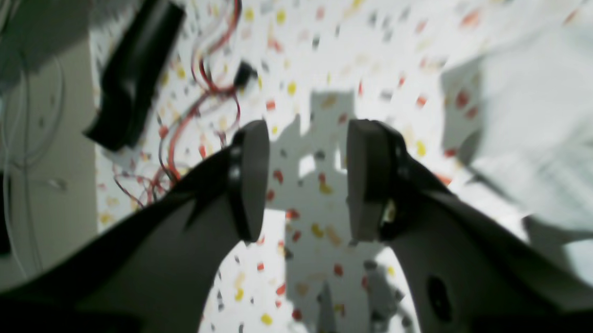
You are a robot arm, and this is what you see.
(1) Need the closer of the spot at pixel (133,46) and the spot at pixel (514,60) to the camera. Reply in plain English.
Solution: The spot at pixel (514,60) is closer.
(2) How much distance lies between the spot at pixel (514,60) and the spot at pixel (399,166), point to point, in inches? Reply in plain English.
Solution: My estimate is 7 inches.
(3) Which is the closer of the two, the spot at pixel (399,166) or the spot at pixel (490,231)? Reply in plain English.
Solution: It's the spot at pixel (490,231).
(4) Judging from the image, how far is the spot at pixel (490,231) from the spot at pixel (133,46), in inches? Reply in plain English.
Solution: Just about 14 inches.
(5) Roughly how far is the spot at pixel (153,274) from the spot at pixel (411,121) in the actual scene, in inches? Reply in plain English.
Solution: Estimated: 8 inches.
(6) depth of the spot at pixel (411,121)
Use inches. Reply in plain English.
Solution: Depth: 8 inches.
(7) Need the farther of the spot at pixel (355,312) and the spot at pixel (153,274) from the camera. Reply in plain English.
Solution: My answer is the spot at pixel (355,312).
